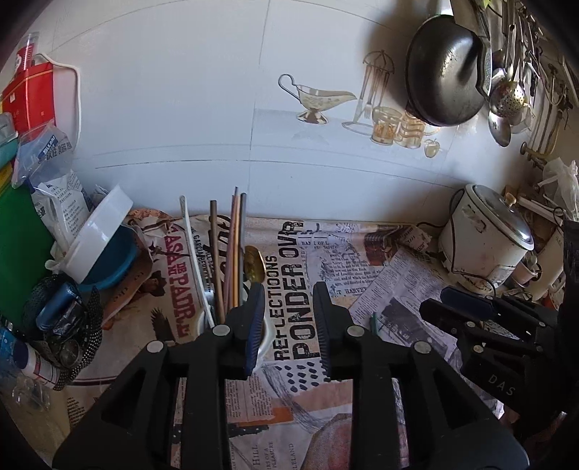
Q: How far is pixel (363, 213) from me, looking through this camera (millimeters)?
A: 496 mm.
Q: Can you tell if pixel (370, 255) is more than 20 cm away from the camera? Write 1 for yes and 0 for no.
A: 1
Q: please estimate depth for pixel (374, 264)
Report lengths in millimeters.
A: 470 mm.
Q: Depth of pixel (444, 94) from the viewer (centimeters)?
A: 25.2 cm.
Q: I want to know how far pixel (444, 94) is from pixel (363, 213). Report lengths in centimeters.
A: 32.0 cm.
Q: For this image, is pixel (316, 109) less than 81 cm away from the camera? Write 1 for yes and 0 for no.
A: 1
